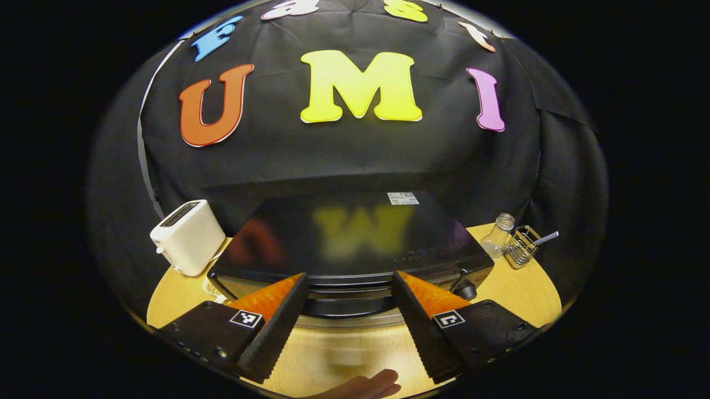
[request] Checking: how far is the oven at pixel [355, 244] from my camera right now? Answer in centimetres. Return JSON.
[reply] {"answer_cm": 18.0}
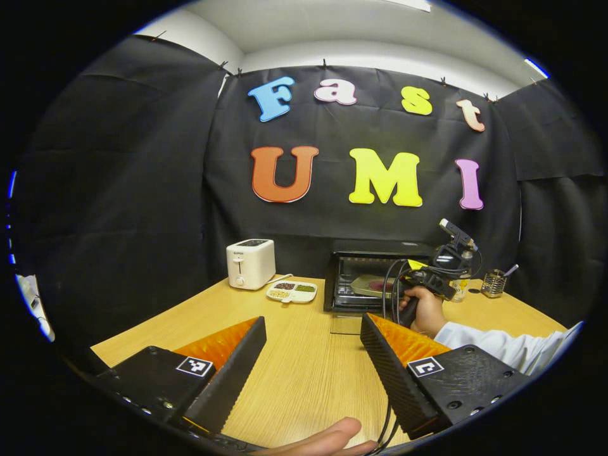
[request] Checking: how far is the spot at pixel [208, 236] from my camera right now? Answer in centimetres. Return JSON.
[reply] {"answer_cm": 84.6}
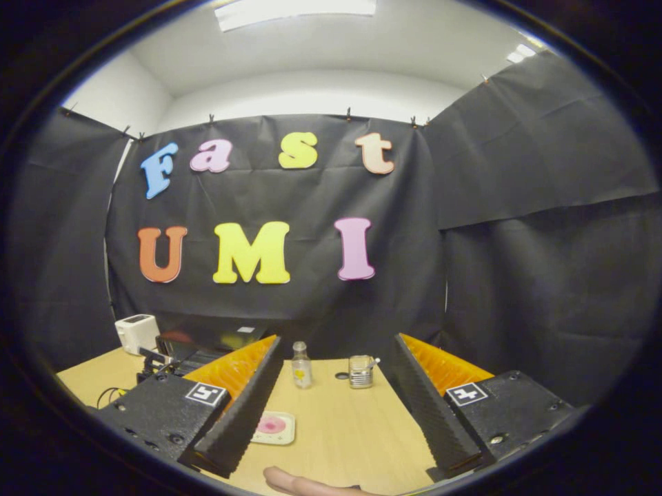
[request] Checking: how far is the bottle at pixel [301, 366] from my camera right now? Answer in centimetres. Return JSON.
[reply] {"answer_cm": 58.2}
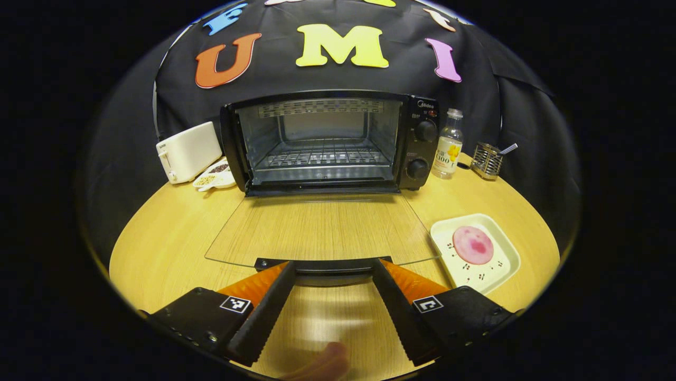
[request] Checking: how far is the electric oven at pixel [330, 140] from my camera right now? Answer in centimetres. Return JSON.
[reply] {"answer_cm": 40.1}
